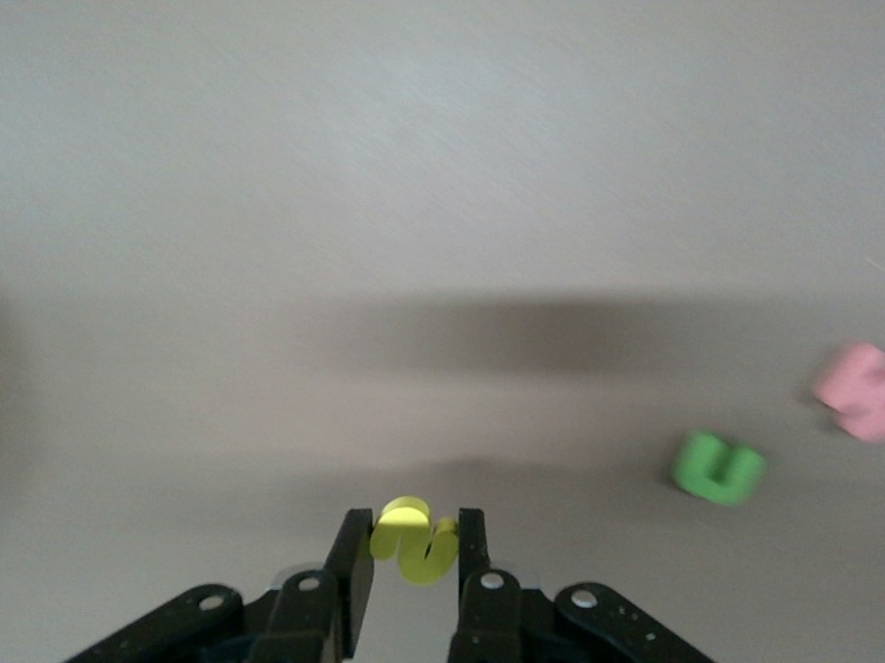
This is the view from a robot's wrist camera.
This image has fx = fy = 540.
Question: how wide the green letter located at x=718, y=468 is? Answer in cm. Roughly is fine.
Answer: 2 cm.

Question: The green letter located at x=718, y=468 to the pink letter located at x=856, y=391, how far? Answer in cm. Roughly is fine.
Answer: 5 cm.

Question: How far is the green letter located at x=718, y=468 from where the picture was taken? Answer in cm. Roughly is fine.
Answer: 20 cm.

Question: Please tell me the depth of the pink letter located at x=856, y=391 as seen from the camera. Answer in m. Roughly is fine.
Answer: 0.19 m.

